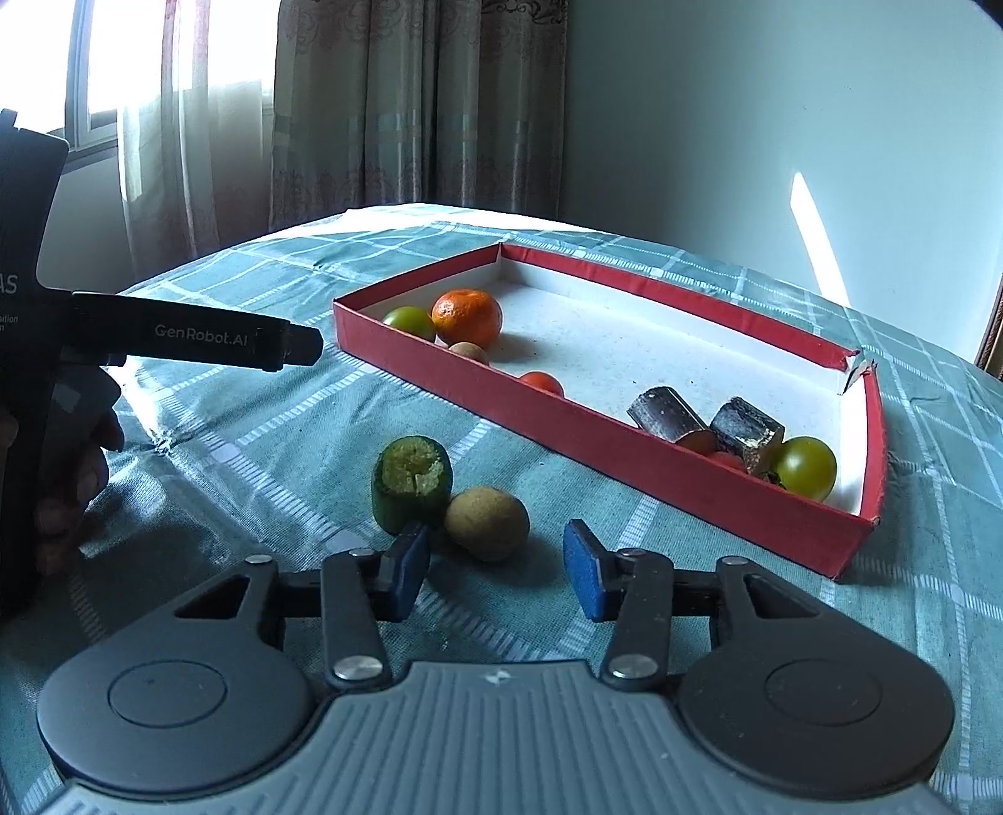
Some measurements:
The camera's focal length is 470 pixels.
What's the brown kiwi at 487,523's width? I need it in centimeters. about 3.0cm
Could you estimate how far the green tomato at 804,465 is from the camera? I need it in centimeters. about 17.4cm
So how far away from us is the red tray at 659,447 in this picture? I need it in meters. about 0.178m
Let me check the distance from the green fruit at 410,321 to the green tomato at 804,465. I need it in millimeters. about 221mm
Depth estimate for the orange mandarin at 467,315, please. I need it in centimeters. about 27.8cm
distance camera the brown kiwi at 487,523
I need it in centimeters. about 15.5cm
